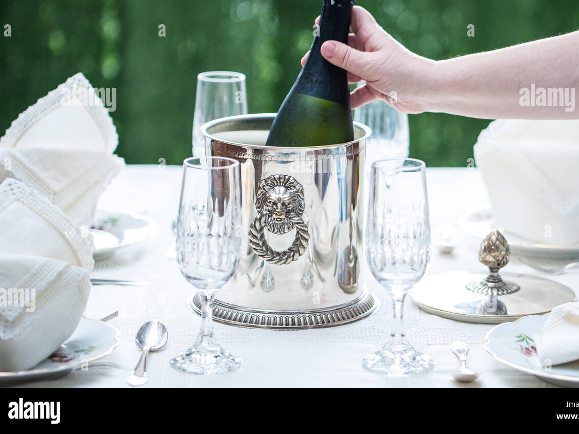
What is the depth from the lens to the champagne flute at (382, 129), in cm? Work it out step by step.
Opposite edges: (376, 100), (392, 159)
Real size across the view: about 11.6 cm
Size in the image = sqrt((392 - 376)^2 + (159 - 100)^2) = 61 px
Focal length: about 750 px
Depth = focal length * real size / size in the image = 750 * 11.6 / 61 = 142.6 cm
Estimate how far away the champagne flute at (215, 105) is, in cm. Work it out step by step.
Opposite edges: (208, 71), (203, 155)
Real size across the view: about 16.4 cm
Size in the image = sqrt((208 - 203)^2 + (155 - 71)^2) = 84 px
Depth = focal length * real size / size in the image = 750 * 16.4 / 84 = 146.4 cm
